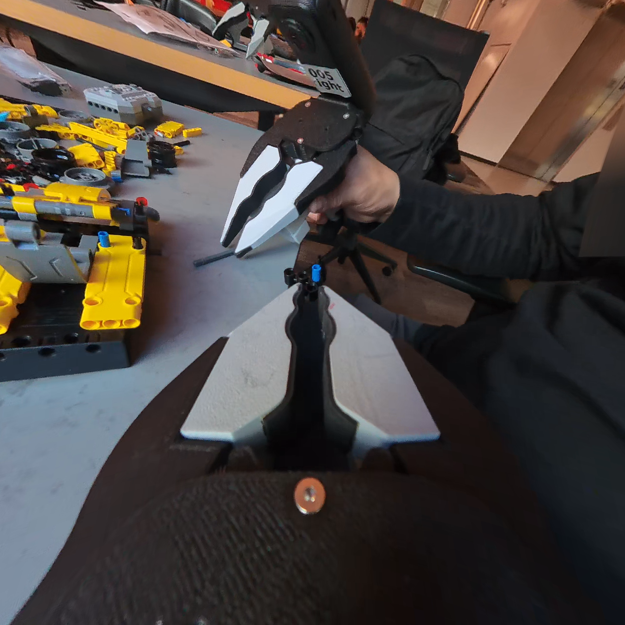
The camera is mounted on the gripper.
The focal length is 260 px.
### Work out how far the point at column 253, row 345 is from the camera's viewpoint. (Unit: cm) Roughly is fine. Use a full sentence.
The distance between the lens and the point at column 253, row 345 is 9 cm.

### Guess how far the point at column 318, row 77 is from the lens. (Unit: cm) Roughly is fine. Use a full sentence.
The distance between the lens and the point at column 318, row 77 is 22 cm.

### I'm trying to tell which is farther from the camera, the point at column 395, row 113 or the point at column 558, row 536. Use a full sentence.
Comparing how far the point at column 395, row 113 and the point at column 558, row 536 are from the camera, the farther is the point at column 395, row 113.

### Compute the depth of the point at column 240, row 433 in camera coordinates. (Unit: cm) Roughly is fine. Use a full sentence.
The distance between the lens and the point at column 240, row 433 is 6 cm.

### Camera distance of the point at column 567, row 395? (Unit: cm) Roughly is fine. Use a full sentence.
In this image, the depth of the point at column 567, row 395 is roughly 16 cm.

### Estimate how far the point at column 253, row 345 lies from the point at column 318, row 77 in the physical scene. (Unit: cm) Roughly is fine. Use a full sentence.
Going straight from the point at column 318, row 77 to the point at column 253, row 345 covers 24 cm.

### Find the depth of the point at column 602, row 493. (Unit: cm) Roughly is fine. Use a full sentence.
The camera's distance to the point at column 602, row 493 comes out to 13 cm.

